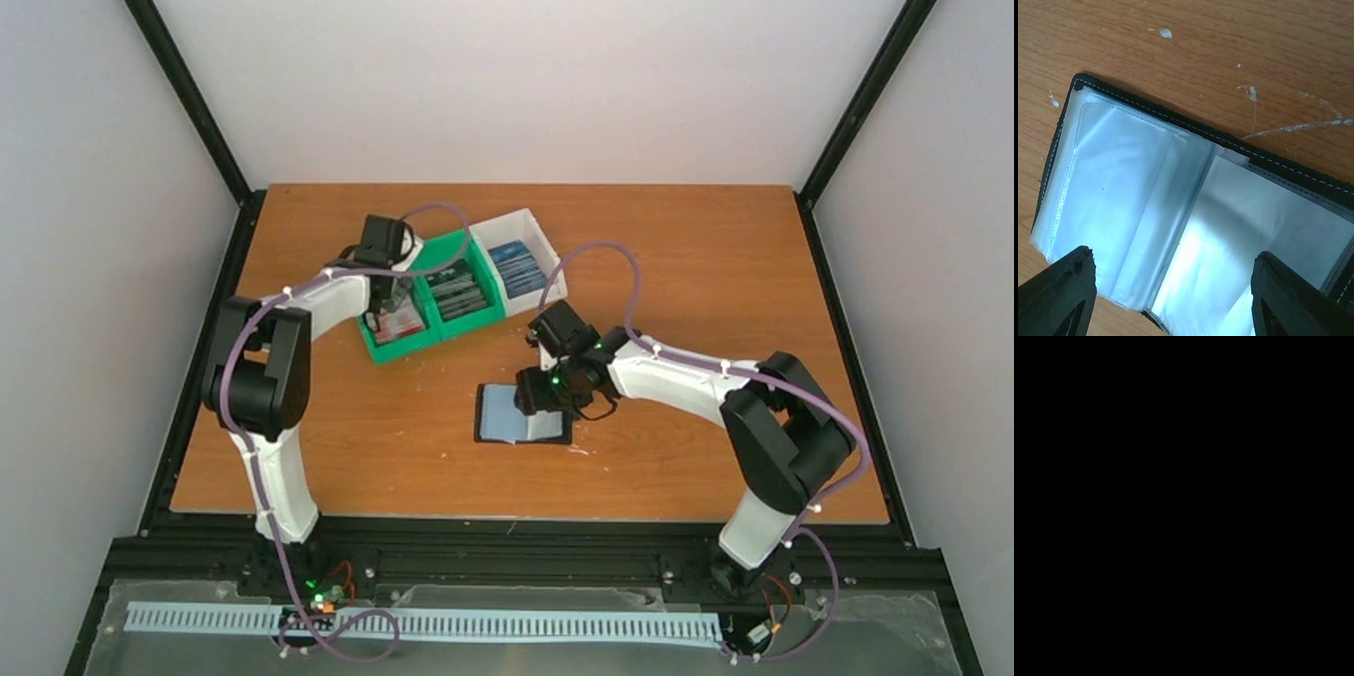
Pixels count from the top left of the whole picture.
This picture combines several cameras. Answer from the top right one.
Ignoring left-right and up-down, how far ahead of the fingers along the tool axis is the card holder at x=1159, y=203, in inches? 1.3 in
